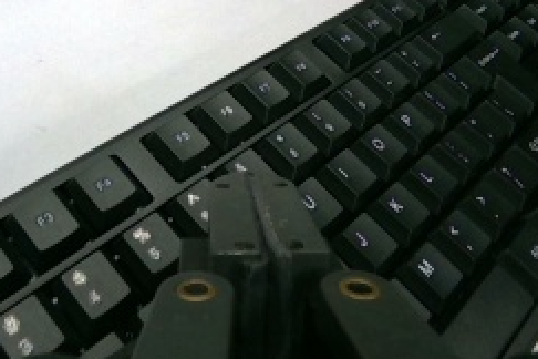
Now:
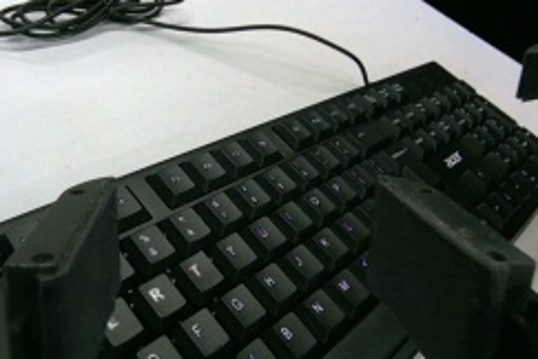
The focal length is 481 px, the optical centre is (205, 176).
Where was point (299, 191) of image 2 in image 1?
[356, 132]
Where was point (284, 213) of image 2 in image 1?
[337, 169]
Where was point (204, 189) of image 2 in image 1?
[224, 146]
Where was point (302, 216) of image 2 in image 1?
[362, 169]
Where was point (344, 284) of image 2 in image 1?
[425, 265]
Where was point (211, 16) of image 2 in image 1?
out of view
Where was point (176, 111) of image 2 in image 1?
[181, 30]
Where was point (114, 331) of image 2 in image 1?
out of view
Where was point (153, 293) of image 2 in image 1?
hidden
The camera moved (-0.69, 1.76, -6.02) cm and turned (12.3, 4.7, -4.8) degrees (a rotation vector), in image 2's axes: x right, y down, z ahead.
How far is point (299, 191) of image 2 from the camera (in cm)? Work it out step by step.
Same point in image 1: (356, 132)
Lens distortion: small
Corrected for the turn = (356, 132) rotated by (-12.3, -4.7, 4.8) degrees = (313, 246)
Parallax in y = 246 - 191 = 55 px
Pixels from centre = 246 - 176 = 70 px
Depth = (focal length * move down - pixels from centre * move ahead) / parallax = (481 * 1.76 - 70 * (-6.02)) / 55 = (846.56 - (-421.4)) / 55 = 1267.96 / 55 = 23.1 cm
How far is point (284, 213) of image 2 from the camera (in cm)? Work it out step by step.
Same point in image 1: (337, 169)
Lens distortion: small
Corrected for the turn = (337, 169) rotated by (-12.3, -4.7, 4.8) degrees = (294, 282)
Parallax in y = 282 - 213 = 69 px
Pixels from centre = 282 - 176 = 106 px
Depth = (focal length * move down - pixels from centre * move ahead) / parallax = (481 * 1.76 - 106 * (-6.02)) / 69 = (846.56 - (-638.12)) / 69 = 1484.68 / 69 = 21.5 cm
